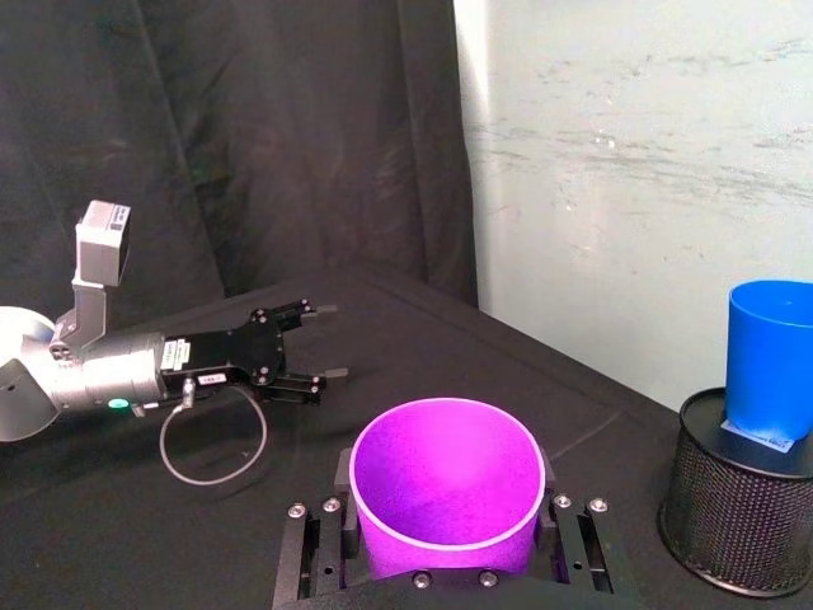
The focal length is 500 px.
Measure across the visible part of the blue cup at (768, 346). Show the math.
True span: about 9.9 cm
Edges: (768, 280), (768, 445)
Apparent span = 445 - 280 = 165 px
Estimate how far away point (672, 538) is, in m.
0.338
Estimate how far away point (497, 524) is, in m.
0.165
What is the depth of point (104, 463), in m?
0.487
